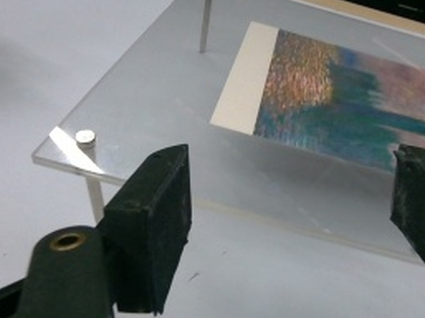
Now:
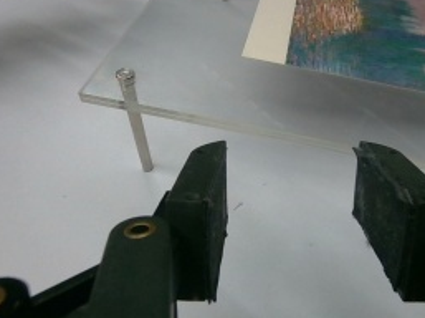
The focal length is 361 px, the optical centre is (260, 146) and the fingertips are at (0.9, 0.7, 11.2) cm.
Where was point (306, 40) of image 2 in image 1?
[276, 110]
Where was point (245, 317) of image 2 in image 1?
out of view
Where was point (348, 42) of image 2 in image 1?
[316, 114]
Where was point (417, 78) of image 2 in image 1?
[381, 157]
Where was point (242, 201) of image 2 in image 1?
[199, 271]
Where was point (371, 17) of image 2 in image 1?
[340, 89]
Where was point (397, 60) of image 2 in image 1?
[363, 137]
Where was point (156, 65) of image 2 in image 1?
[120, 127]
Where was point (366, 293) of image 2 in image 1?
out of view
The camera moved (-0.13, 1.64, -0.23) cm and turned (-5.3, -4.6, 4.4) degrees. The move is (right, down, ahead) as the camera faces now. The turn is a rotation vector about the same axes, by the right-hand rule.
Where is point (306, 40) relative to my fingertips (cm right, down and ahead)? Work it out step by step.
Match in image 1: (276, 110)
Lens distortion: small
Without the rotation = (276, 110) rotated by (5.3, 4.6, -4.4) degrees = (301, 73)
Shift in y = 73 - 40 = 33 px
Pixels from centre = 73 - 146 = -73 px
Depth = (focal length × move down - pixels from centre × move ahead) / shift = (361 × 1.64 - (-73) × (-0.23)) / 33 = (592.04 - 16.79) / 33 = 575.25 / 33 = 17.4 cm
Right of the camera = (x - centre x) × depth / focal length = (306 - 260) × 17.4 / 361 = 2.2 cm
Down from the camera = (y - centre y) × depth / focal length = (40 - 146) × 17.4 / 361 = -5.1 cm
From the fingertips = (right, down, depth) - fingertips = (2.2, -5.1, 17.4) - (0.9, 0.7, 11.2) = (1.3, -5.8, 6.2) cm
Between the fingers? no
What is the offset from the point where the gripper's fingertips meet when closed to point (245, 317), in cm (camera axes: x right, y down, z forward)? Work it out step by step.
Match in image 1: out of view, so can't triangulate
Depth by eye ≈ 15.1 cm
Right of the camera = (x - centre x) × depth / focal length = (245 - 260) × 15.1 / 361 = -0.6 cm
Down from the camera = (y - centre y) × depth / focal length = (317 - 146) × 15.1 / 361 = 7.2 cm
From the fingertips = (right, down, depth) - fingertips = (-0.6, 7.2, 15.1) - (0.9, 0.7, 11.2) = (-1.5, 6.5, 3.9) cm
Between the fingers? no
